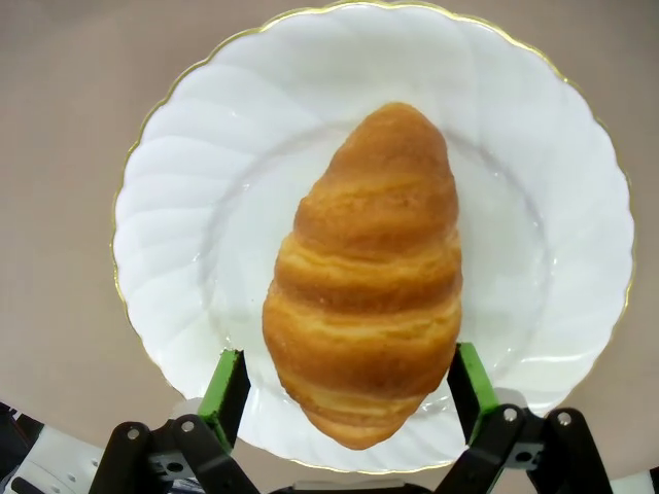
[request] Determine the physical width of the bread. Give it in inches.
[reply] 2.4
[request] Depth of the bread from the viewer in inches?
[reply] 4.1
